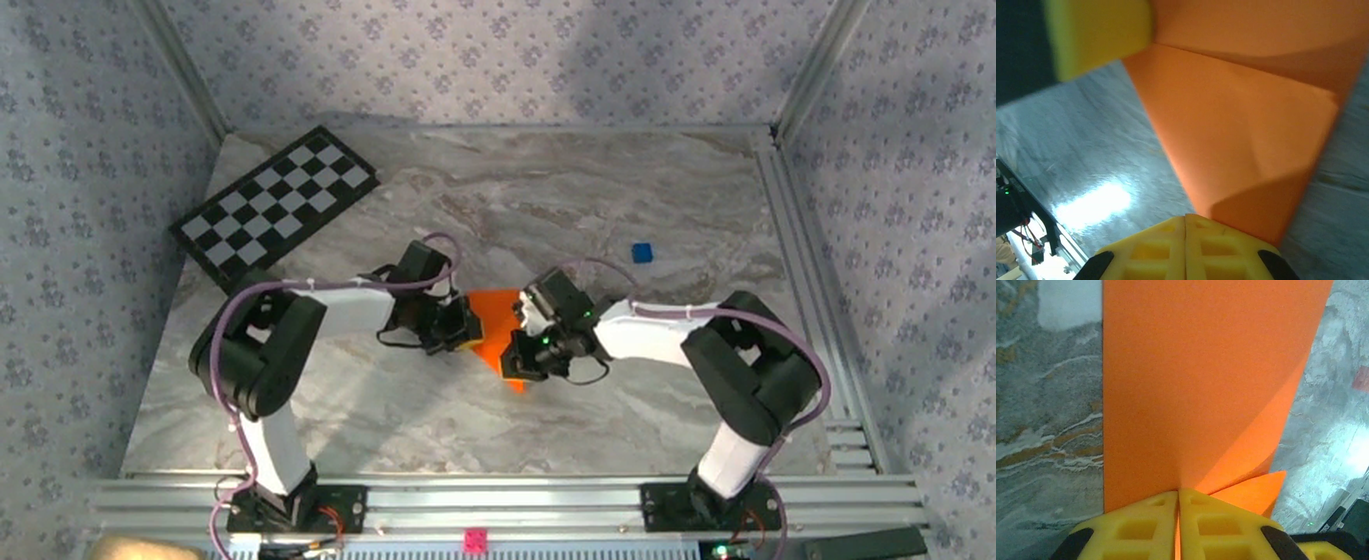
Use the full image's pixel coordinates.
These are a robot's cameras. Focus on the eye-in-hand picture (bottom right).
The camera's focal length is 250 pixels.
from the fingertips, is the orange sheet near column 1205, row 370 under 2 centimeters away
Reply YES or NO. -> NO
